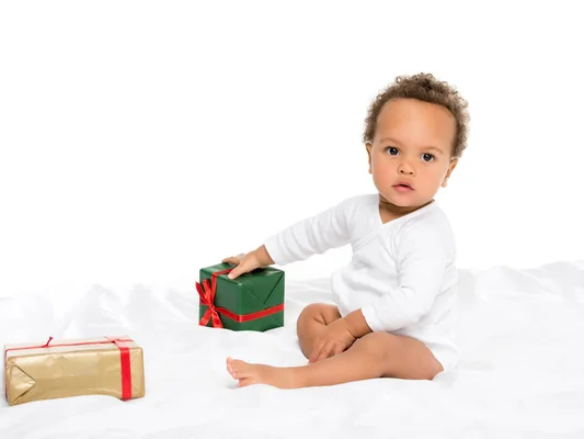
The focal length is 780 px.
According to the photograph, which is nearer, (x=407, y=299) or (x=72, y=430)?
(x=72, y=430)

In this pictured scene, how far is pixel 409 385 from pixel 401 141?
650mm

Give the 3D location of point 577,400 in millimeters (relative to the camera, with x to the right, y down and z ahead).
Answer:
(684, 431, 1876)

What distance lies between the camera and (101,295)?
2644 mm

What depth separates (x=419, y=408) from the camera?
1.78 metres

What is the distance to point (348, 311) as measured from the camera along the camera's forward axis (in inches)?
88.5

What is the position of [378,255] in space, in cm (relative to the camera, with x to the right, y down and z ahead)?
(24, 10, 221)

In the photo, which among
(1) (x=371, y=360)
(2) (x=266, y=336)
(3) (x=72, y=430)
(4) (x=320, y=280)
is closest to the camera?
(3) (x=72, y=430)

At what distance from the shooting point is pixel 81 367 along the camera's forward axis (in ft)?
5.91

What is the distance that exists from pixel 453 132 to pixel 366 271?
461 millimetres

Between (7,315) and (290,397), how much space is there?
43.4 inches

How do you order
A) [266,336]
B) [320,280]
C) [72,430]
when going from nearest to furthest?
1. [72,430]
2. [266,336]
3. [320,280]

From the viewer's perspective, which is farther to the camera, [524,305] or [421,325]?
[524,305]

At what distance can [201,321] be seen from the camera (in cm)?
246

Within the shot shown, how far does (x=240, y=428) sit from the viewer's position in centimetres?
165

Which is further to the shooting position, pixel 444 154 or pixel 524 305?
pixel 524 305

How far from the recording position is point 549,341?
2.37m

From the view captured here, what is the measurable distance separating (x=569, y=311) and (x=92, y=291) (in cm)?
160

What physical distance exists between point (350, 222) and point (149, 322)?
28.0 inches

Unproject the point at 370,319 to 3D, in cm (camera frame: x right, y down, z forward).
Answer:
(21, 27, 208)

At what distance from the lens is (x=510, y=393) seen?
6.33ft

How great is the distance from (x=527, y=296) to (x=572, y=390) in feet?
2.75

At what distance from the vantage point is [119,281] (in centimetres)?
316
